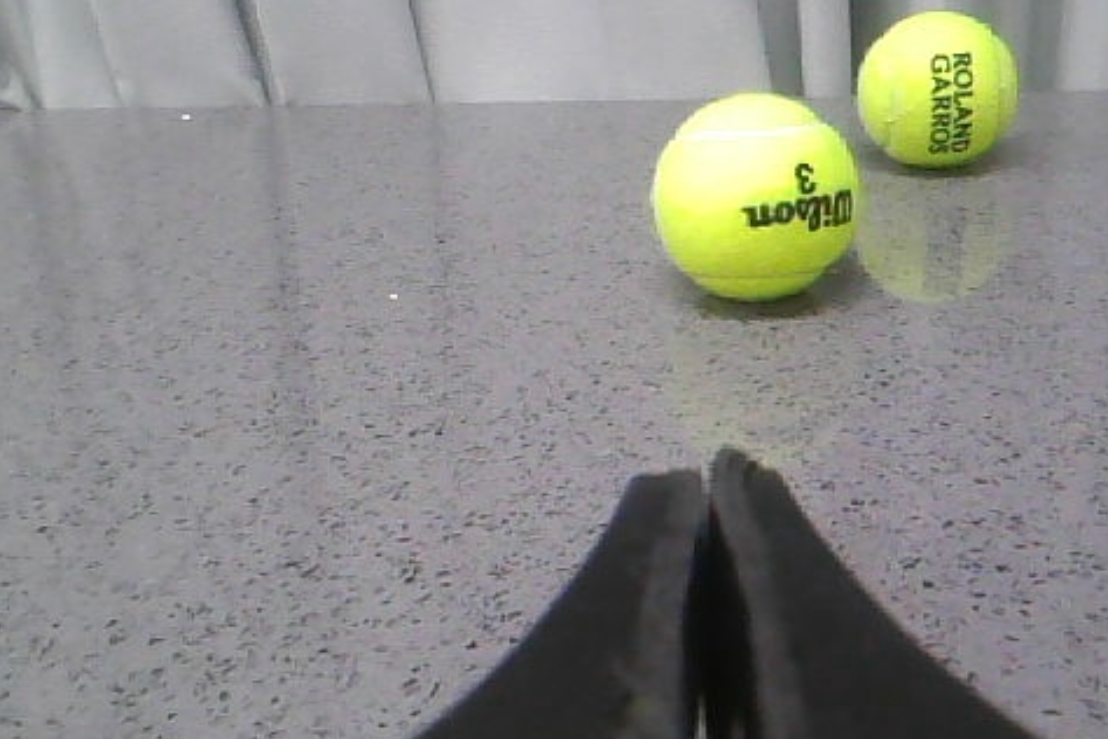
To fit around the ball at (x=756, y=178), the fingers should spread 6.4 centimeters.
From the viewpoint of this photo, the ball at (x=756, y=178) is 34.6 centimeters away.
